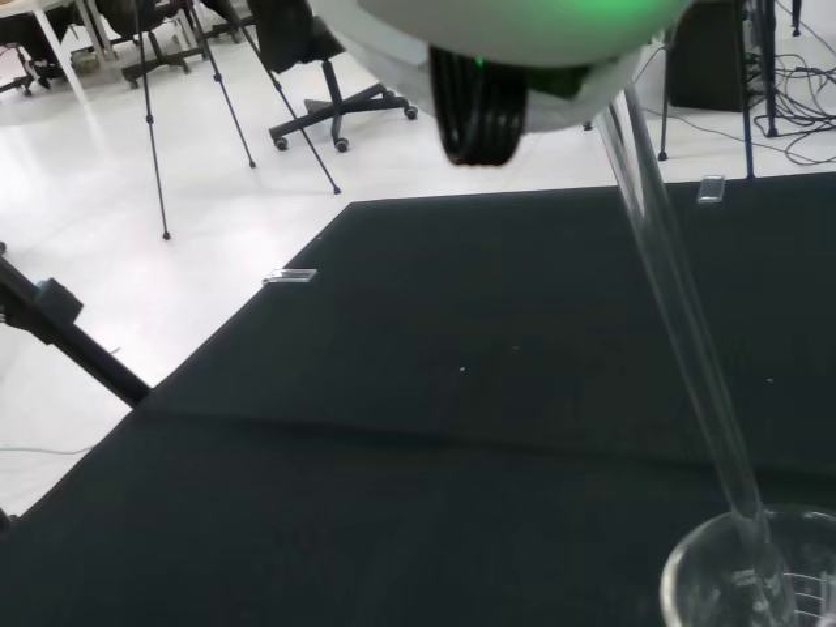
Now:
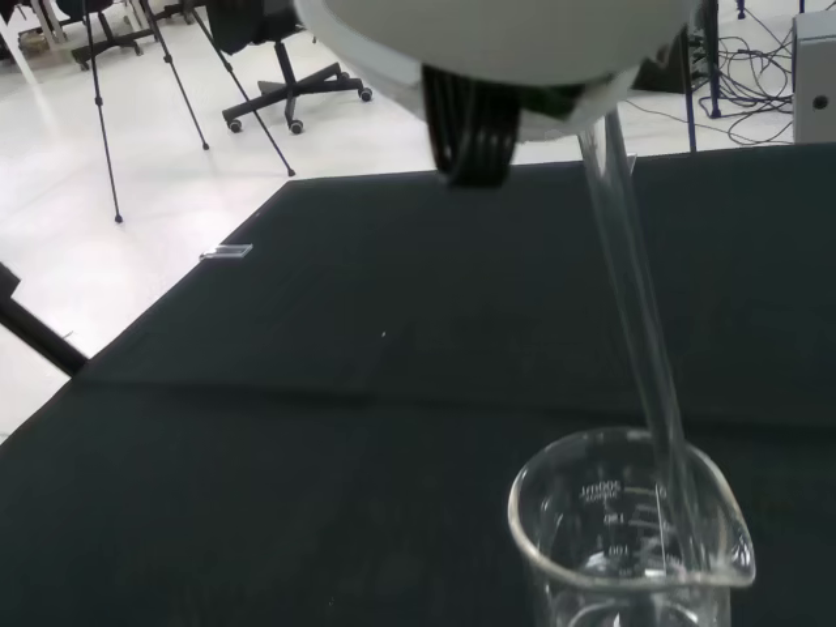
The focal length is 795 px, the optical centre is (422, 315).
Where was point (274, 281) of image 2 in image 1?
[341, 308]
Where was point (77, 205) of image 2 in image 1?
[127, 222]
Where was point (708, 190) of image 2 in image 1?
[810, 216]
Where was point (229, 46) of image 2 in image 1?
[277, 65]
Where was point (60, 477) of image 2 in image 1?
[123, 517]
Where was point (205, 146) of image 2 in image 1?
[252, 165]
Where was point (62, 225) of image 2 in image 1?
[111, 241]
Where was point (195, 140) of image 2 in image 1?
[242, 158]
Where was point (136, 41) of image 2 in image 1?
[185, 59]
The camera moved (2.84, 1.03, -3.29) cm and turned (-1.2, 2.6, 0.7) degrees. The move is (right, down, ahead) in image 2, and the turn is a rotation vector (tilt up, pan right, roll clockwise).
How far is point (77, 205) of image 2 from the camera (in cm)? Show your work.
Same point in image 1: (127, 222)
Lens distortion: small
Corrected for the turn = (127, 222) rotated by (1.2, -2.6, -0.7) degrees = (83, 207)
Shift in x = 83 − 77 = 6 px, too small to triangulate
Estimated depth ≈ 313.8 cm
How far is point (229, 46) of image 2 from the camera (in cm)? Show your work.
Same point in image 1: (277, 65)
Lens distortion: small
Corrected for the turn = (277, 65) rotated by (1.2, -2.6, -0.7) degrees = (235, 46)
Shift in x = 235 − 229 = 6 px, too small to triangulate
Estimated depth ≈ 318.6 cm
